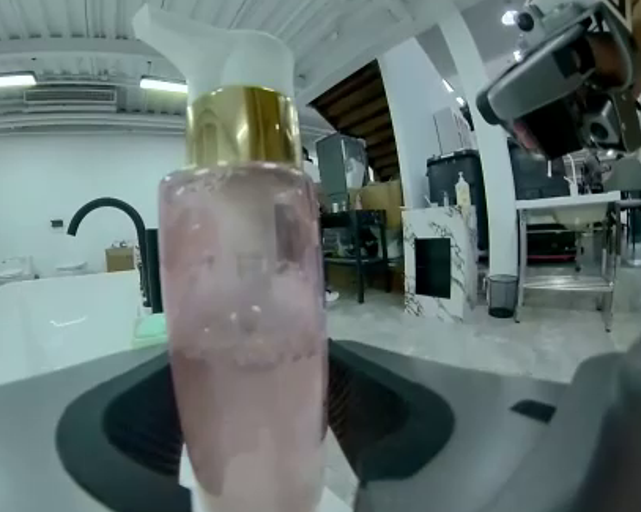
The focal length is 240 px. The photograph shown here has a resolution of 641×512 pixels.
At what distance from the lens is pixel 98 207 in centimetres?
40.4

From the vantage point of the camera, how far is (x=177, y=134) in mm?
3048

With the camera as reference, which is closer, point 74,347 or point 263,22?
point 74,347

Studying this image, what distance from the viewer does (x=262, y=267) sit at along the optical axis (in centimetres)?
6.3

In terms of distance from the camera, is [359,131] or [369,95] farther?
[359,131]

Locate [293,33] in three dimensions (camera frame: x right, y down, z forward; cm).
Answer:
(-13.8, -241.1, 196.3)

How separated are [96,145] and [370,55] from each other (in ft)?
12.86

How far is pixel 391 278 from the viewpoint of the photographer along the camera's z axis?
2578mm

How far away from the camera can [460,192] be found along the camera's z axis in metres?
1.83

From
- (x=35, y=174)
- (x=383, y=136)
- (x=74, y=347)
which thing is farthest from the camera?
(x=383, y=136)

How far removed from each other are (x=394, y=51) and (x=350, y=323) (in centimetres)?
322.0

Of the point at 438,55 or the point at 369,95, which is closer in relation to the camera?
the point at 369,95

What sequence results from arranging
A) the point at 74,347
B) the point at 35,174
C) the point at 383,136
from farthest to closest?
the point at 383,136
the point at 35,174
the point at 74,347

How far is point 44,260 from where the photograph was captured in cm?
183.7

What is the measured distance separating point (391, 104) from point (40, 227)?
15.700 feet

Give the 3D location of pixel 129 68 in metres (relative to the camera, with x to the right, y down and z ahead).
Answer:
(-2.102, -2.218, 1.657)

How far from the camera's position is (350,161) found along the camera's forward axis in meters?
3.16

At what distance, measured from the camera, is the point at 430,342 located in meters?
1.49

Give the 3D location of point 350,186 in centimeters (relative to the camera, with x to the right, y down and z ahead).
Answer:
(42.1, -91.6, 316.0)

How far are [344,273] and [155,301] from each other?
256.7cm

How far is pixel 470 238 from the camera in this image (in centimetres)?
165.1

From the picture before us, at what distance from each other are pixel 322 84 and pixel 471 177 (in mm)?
2159

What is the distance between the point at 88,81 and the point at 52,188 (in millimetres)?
1617
